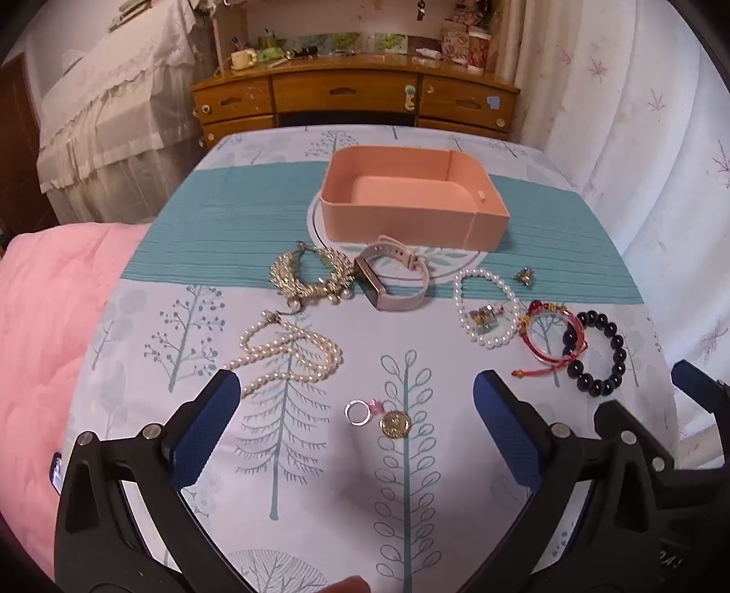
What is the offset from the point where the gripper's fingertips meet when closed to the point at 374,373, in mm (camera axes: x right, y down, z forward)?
(12, 27, 63)

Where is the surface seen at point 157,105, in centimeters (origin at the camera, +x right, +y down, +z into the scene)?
(-77.9, -70.4, 70.6)

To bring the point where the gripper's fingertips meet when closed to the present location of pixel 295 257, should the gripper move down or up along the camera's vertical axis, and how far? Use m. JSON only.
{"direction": "up", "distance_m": 0.062}

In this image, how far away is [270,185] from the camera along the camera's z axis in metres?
0.341

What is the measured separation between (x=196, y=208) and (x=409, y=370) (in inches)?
12.86

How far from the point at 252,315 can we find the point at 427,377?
0.148 metres

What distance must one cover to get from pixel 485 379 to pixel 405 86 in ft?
3.068

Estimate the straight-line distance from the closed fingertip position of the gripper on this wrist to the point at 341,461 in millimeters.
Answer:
82

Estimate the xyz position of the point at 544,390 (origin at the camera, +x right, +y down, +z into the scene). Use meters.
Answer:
(0.149, 0.083, 0.177)

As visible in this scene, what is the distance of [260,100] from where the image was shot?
0.793m

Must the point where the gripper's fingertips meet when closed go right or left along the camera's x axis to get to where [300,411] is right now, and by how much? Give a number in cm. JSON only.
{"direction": "left", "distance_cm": 3.9}

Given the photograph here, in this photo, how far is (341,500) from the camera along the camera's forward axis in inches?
5.48

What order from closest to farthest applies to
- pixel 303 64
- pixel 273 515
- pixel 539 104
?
pixel 273 515, pixel 539 104, pixel 303 64

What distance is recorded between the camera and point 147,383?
180mm

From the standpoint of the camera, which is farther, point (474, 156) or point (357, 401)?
point (474, 156)

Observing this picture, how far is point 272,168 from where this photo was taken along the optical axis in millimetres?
371

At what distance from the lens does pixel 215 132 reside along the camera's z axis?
0.887 metres

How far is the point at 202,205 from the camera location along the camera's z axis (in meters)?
0.323

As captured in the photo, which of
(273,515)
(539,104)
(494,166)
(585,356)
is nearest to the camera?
(273,515)

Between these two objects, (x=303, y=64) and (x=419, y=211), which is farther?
(x=303, y=64)

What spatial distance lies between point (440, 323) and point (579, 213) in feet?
1.085

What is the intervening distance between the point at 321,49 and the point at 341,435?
59.77 inches

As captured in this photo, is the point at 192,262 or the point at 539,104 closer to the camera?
the point at 192,262

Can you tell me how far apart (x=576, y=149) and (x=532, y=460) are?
0.741 m

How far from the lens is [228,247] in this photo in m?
0.274

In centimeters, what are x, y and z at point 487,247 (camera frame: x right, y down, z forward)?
(13.0, -4.0, 26.0)

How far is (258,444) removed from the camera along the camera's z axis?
0.160m
